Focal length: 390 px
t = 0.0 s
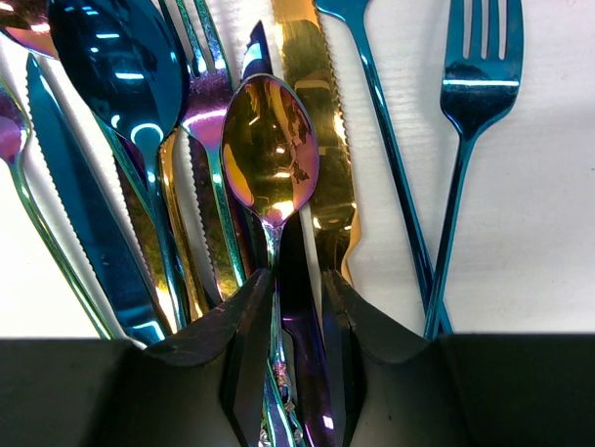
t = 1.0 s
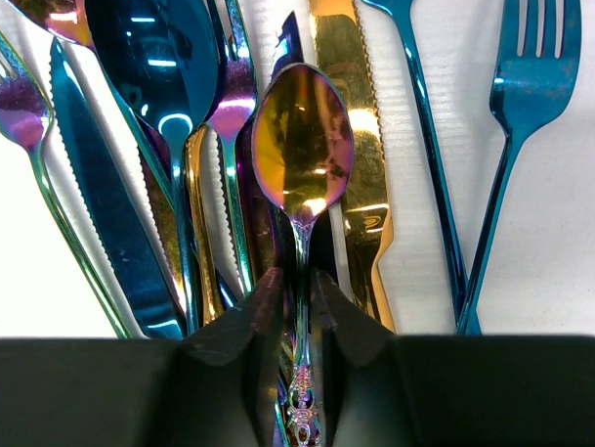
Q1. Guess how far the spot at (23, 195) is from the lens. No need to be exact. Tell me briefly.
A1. 150 millimeters or so.

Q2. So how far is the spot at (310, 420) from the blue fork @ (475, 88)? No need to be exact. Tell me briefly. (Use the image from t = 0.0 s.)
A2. Roughly 148 millimeters in a straight line.

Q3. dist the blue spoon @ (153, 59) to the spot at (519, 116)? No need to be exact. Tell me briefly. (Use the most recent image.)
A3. roughly 112 millimeters

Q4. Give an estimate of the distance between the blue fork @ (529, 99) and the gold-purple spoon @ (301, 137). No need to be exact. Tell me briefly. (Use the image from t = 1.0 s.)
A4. 70 millimeters

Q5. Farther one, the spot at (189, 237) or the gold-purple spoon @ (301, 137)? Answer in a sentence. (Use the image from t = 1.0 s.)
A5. The spot at (189, 237) is the farther one.

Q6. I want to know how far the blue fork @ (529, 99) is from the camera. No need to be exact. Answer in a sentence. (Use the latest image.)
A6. It's roughly 116 millimeters from the lens.

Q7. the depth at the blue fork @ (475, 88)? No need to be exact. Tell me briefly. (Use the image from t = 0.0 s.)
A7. 121 millimeters or so.

